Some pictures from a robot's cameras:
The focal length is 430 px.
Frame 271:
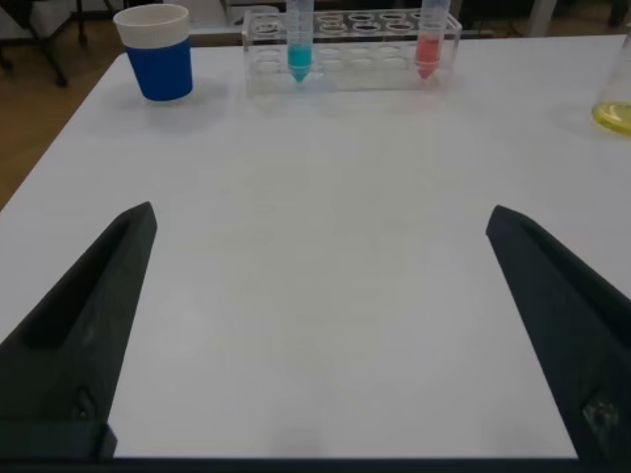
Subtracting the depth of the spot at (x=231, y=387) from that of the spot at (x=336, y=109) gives 9.4 inches.
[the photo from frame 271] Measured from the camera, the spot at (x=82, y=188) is 14.3 inches away.
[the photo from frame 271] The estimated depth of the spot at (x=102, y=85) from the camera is 20.2 inches.
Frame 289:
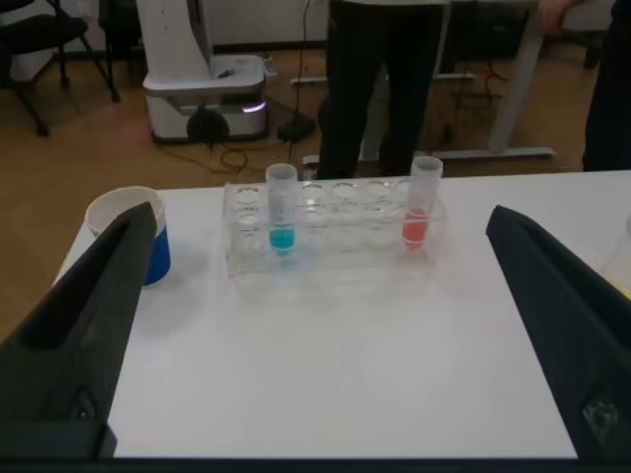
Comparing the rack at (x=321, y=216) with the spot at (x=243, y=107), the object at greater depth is the spot at (x=243, y=107).
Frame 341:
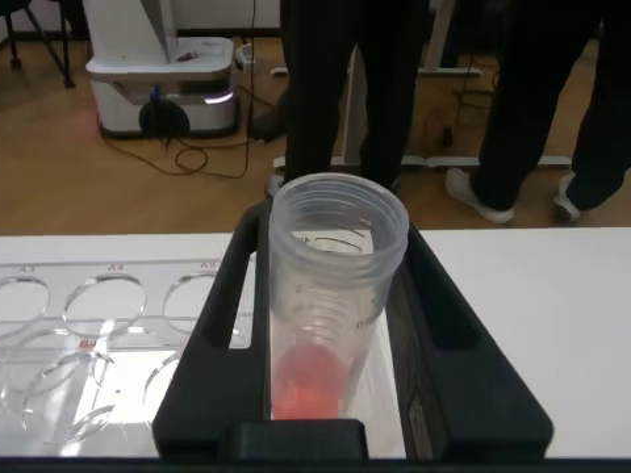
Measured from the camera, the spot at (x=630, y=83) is 43.5 inches away.
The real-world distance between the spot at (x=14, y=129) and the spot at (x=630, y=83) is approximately 88.0 inches.
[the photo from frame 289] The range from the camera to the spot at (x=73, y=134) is 84.6 inches.
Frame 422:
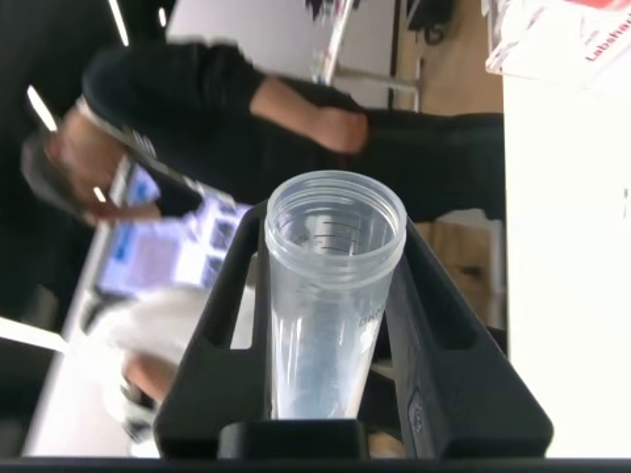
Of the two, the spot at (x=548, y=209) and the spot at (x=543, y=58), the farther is the spot at (x=548, y=209).
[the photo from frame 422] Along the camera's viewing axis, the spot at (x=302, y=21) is 149.6 inches out.
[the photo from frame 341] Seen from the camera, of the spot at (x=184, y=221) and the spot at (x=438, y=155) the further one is the spot at (x=438, y=155).
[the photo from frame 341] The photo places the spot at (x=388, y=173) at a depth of 54.8 inches.
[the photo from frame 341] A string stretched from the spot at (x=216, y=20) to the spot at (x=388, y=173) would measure 83.3 inches.
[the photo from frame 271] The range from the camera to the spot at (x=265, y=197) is 14.1 inches.
